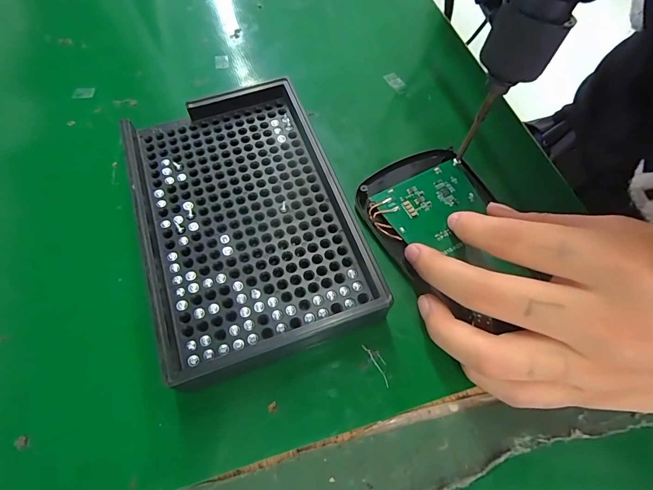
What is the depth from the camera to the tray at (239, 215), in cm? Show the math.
Edge pixels: (199, 98), (272, 360)
Actual span across the line of sight ≈ 13.0 cm
Span in pixels = sqrt((272 - 199)^2 + (360 - 98)^2) = 272 px
Focal length ≈ 370 px
Depth = focal length * actual span / span in pixels = 370 * 13.0 / 272 = 17.7 cm
